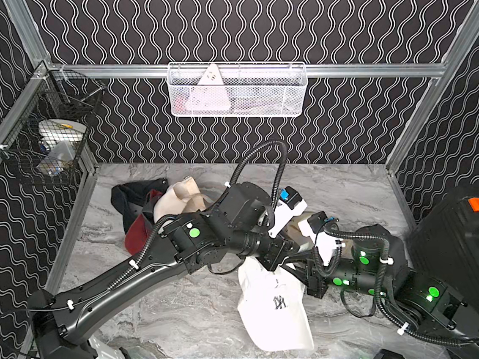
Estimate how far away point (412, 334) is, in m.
0.464
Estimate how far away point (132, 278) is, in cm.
43.4
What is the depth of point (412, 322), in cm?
46.6
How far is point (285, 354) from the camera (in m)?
0.808
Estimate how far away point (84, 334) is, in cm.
42.4
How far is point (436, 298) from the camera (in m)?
0.468
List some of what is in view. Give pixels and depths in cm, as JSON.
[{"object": "navy baseball cap", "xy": [132, 196], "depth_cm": 99.6}, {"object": "black orange tool case", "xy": [458, 230], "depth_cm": 78.2}]
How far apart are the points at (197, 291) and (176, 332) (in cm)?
12.4
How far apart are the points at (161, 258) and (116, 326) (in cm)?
52.6
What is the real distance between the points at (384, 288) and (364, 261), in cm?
6.7
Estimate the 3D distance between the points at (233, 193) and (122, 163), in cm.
88.3
